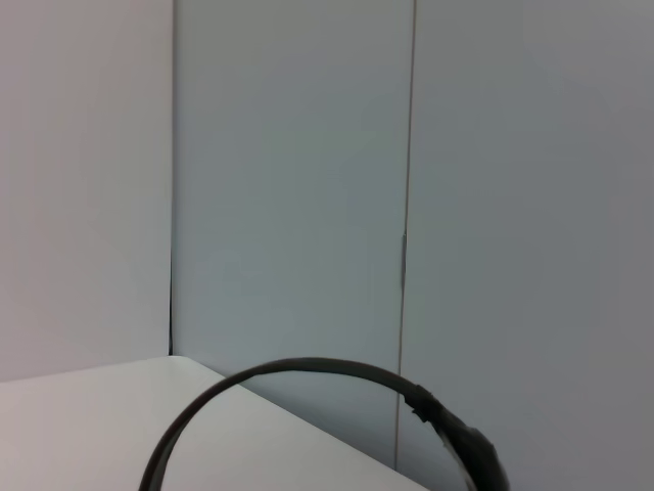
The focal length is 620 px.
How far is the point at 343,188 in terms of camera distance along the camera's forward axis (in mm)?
589

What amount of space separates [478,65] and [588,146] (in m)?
0.109

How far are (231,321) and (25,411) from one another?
0.232 meters

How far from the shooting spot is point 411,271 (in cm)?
53.4

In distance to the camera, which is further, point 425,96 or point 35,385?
point 35,385

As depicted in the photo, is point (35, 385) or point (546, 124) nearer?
point (546, 124)

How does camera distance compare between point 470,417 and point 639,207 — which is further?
point 470,417

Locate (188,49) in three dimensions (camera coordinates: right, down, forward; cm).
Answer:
(-17.8, -24.3, 76.6)

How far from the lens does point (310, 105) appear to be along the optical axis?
2.018 feet

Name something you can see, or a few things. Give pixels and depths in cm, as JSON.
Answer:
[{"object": "wall panels", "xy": [286, 184], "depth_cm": 65.0}, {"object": "handle", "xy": [404, 264], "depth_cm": 54.0}]

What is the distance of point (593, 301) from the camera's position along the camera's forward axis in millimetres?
410

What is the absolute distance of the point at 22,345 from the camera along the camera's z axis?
70.9 centimetres

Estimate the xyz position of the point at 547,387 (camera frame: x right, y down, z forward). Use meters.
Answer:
(0.151, 0.099, 0.441)

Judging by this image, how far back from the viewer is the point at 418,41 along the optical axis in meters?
0.510

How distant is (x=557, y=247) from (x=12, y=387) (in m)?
0.595

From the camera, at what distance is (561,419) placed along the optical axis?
0.434 meters

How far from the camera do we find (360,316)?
1.917ft

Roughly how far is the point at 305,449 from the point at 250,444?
2.01 inches
